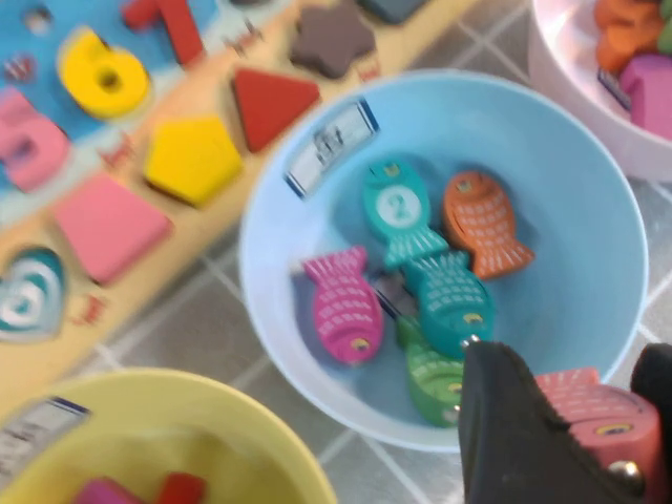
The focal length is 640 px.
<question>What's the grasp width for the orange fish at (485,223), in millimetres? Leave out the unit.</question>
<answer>26</answer>
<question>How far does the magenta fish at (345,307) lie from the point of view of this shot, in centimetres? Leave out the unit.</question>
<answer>21.9</answer>
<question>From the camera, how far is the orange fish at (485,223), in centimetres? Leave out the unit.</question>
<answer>22.8</answer>
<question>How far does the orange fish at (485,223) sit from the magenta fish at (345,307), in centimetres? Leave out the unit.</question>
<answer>5.9</answer>
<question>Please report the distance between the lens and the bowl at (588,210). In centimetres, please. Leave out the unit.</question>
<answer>21.3</answer>
